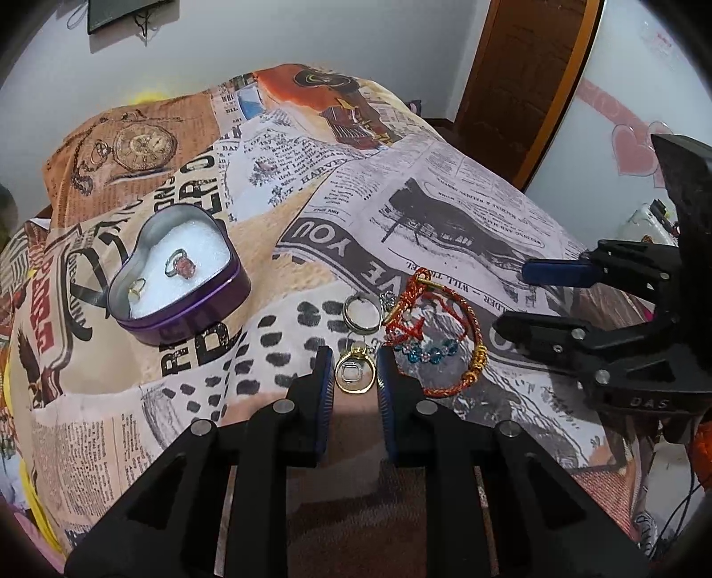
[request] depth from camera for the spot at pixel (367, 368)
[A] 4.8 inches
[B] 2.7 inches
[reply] [A] 4.8 inches
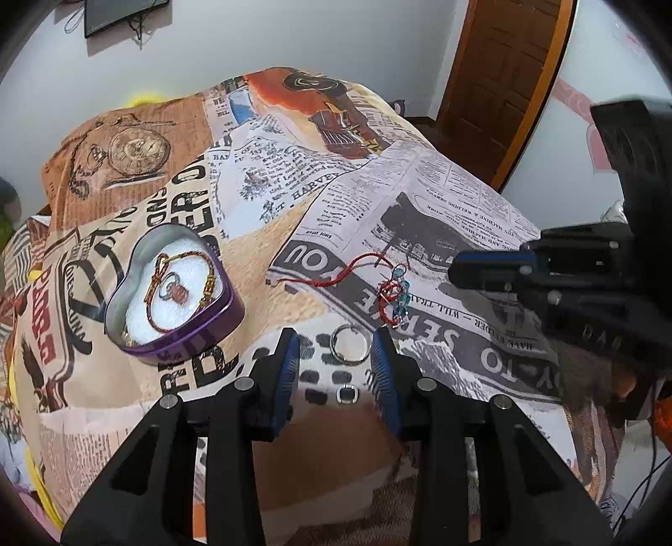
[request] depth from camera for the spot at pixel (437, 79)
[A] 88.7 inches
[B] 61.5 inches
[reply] [B] 61.5 inches
